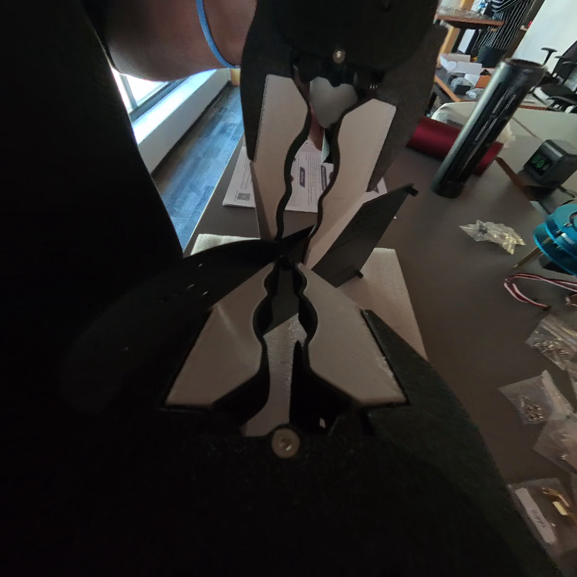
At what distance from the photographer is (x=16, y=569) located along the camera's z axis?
0.150 meters

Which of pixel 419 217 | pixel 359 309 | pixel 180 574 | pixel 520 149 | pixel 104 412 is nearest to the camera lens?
pixel 180 574

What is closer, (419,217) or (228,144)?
(419,217)

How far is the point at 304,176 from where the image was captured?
1.494ft

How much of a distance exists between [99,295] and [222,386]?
0.515 feet

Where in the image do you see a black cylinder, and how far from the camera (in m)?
(487, 125), 0.358 m

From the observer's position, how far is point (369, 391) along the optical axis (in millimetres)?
66

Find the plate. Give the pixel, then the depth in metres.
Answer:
[218, 265], 0.123 metres

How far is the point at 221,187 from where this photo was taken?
1.392ft

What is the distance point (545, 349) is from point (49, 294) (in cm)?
44.6

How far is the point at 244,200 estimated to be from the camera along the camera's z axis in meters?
0.401

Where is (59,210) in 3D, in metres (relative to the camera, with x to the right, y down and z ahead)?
(-0.130, -0.044, 0.137)

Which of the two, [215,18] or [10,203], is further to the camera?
[215,18]

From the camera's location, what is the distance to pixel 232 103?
3.602m

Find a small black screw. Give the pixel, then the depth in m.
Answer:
(285, 261), 0.150 m

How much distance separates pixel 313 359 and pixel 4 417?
0.558 feet

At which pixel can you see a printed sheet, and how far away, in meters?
(240, 187), 0.424 meters

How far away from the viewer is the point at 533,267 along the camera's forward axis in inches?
13.71

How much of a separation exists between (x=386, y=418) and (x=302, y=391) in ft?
0.575

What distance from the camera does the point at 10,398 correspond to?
0.415 feet

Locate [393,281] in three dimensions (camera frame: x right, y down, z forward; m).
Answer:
(0.137, -0.010, 0.315)
